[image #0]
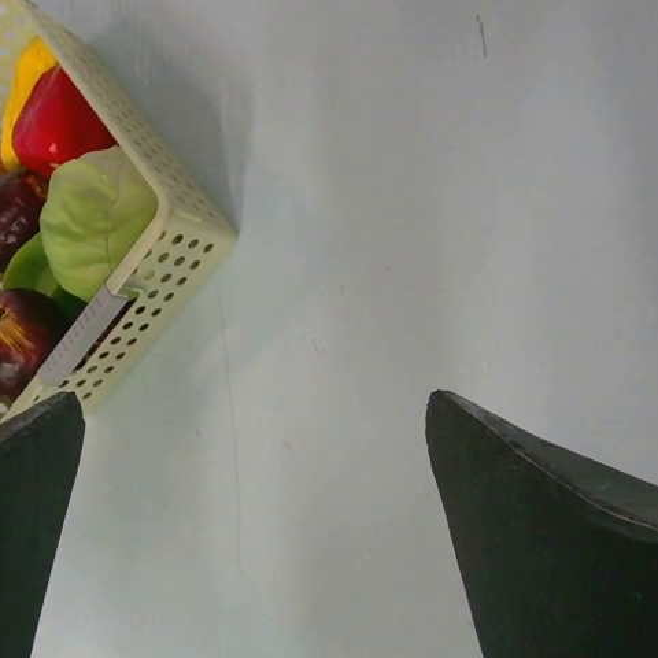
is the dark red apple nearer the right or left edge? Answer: left
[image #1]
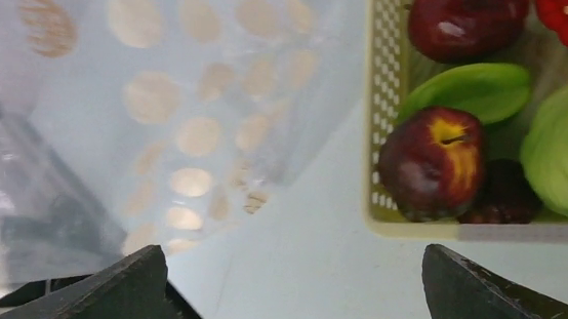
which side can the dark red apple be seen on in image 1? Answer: right
